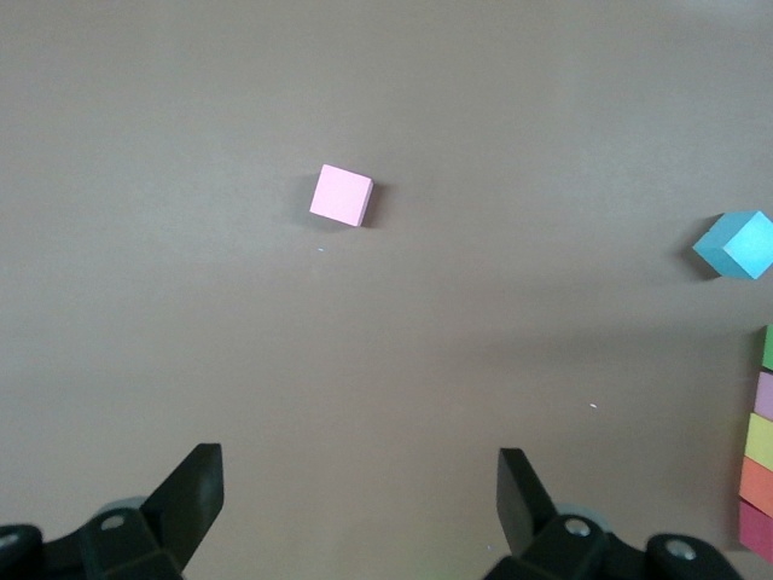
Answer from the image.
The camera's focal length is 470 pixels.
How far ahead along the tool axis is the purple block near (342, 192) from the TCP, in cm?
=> 40.8 centimeters.
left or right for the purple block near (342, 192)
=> Left.
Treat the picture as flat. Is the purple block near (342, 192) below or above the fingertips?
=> Above.
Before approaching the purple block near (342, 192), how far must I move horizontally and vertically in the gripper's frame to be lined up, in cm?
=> Left by 4.7 centimeters, up by 14.9 centimeters.
